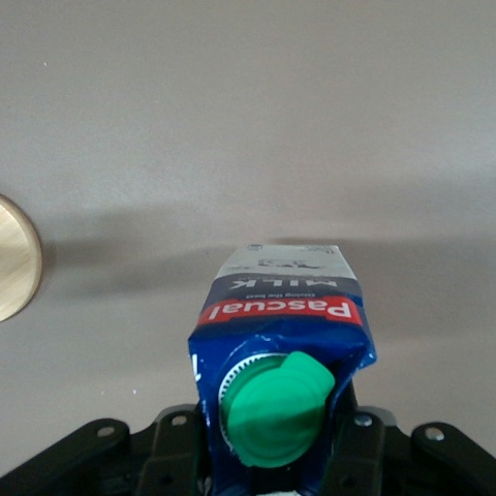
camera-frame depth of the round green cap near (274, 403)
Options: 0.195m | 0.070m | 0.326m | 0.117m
0.117m
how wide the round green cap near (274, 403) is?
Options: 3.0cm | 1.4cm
3.0cm
